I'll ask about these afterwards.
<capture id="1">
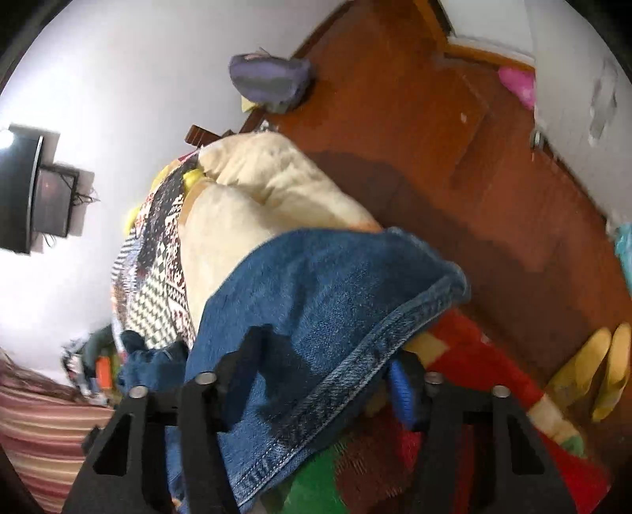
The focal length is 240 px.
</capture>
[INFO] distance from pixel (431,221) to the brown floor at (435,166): 6.9 inches
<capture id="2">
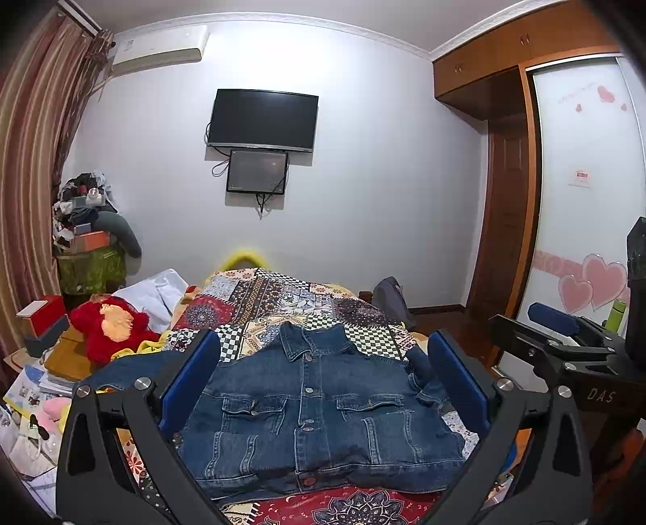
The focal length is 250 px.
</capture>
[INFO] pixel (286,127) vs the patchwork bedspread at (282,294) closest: The patchwork bedspread at (282,294)
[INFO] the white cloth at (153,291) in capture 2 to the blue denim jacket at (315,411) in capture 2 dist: 36.4 inches
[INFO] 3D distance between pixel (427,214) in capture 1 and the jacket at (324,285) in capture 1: 24.3 inches
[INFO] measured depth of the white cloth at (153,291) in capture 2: 36.5 inches
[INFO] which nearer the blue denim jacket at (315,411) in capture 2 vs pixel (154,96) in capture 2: The blue denim jacket at (315,411) in capture 2
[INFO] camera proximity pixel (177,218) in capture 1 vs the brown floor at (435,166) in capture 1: Pixel (177,218) in capture 1
